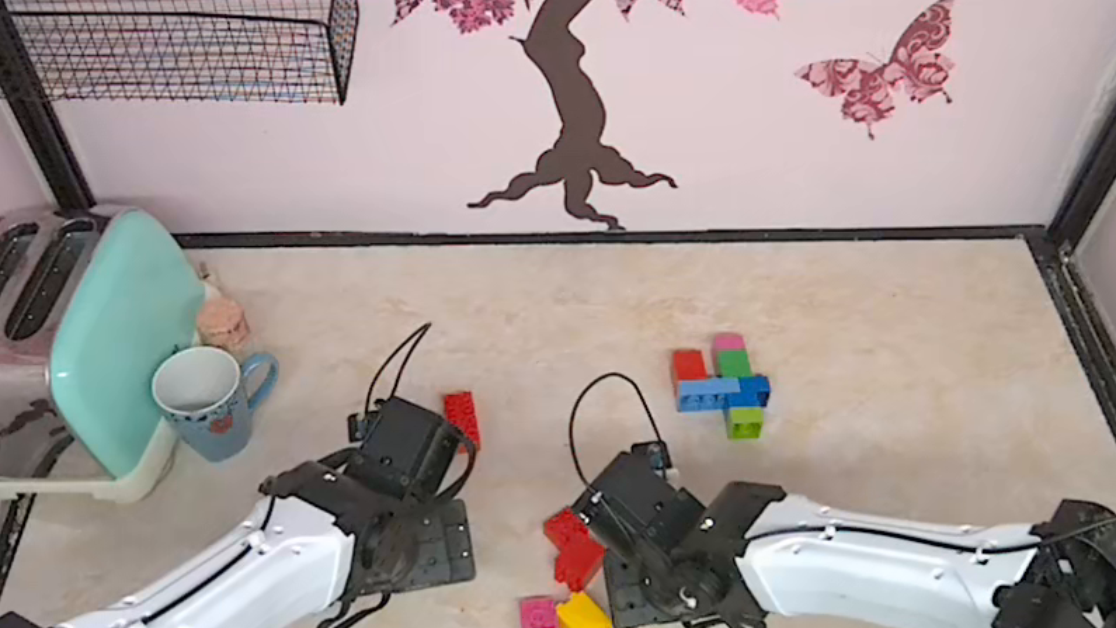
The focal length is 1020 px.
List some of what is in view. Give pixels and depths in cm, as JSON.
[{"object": "blue long lego brick", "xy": [723, 392], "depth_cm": 105.8}, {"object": "mint green toaster", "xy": [38, 347], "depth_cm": 91.3}, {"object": "pink patterned small jar", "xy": [221, 323], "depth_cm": 101.0}]
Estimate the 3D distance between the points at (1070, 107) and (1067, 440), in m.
0.400
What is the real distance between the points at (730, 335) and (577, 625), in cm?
39.4
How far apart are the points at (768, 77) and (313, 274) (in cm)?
57.4
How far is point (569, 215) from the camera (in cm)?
125.3
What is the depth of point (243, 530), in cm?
58.4
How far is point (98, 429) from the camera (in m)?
0.923
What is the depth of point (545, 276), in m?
1.215
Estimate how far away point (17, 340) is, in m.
0.920
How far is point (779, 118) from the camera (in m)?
1.166
